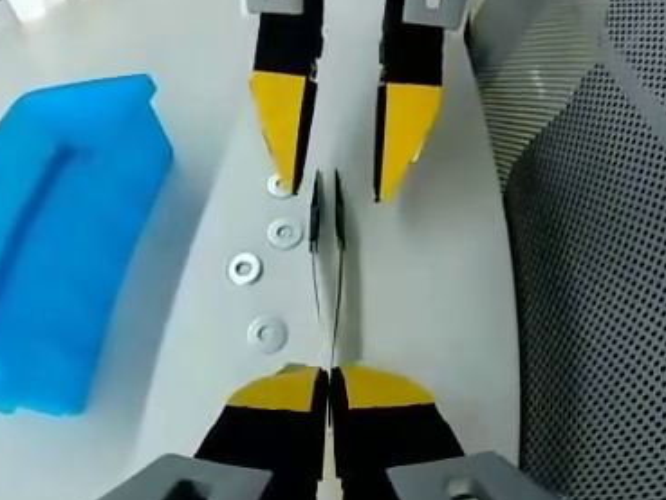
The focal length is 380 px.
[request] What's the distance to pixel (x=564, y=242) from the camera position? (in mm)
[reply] 165mm
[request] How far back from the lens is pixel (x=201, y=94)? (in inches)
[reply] 8.9in
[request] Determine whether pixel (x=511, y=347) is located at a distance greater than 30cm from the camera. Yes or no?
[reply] no
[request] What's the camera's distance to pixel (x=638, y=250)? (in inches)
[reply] 4.8in
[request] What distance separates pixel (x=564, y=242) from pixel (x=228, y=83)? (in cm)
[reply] 22.4cm
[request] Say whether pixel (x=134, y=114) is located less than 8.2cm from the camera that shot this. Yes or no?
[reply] no
